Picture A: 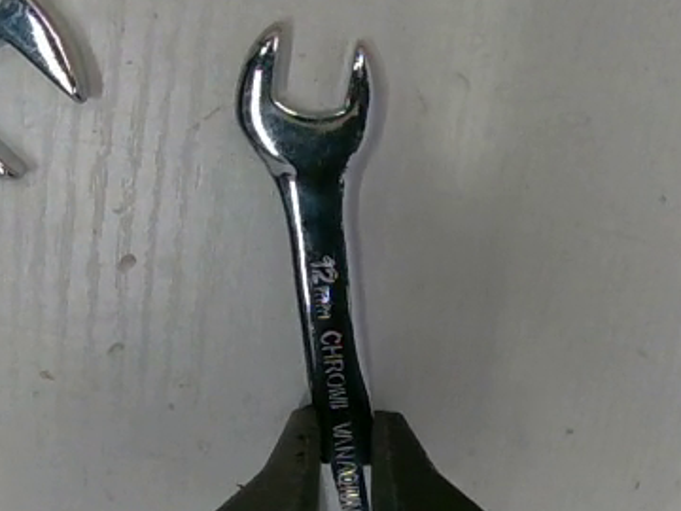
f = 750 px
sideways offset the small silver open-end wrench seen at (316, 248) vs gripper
Left 0.4 cm.
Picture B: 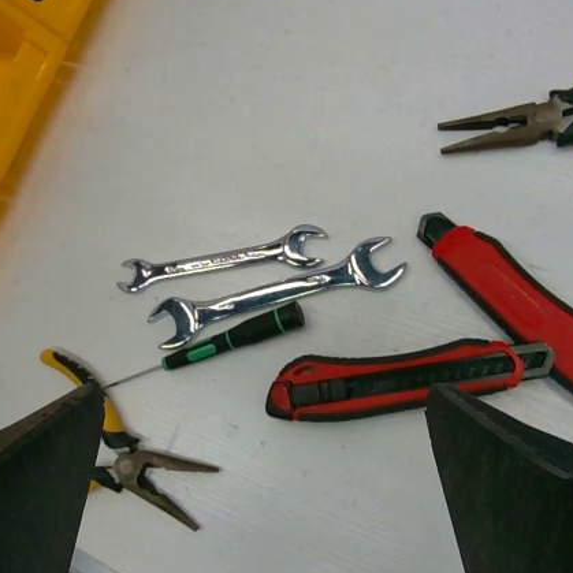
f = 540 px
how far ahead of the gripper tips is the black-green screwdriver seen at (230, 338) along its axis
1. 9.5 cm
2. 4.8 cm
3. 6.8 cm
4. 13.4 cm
4
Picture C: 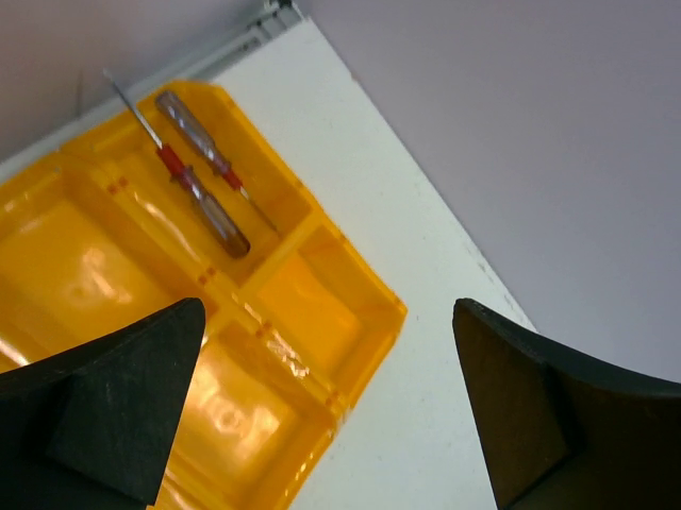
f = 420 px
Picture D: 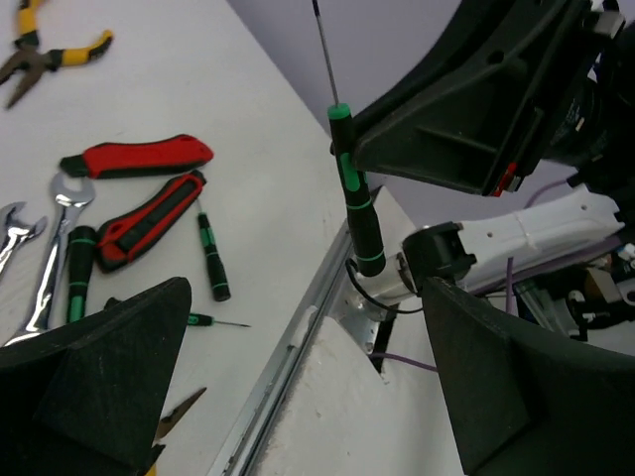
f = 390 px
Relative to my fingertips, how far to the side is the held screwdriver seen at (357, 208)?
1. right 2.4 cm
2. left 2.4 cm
1
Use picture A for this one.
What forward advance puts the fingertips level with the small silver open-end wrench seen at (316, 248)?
1.6 cm.
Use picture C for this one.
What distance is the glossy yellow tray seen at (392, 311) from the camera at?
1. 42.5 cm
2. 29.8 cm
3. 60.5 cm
1
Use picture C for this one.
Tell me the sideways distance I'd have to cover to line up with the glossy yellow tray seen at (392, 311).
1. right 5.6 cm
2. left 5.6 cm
1
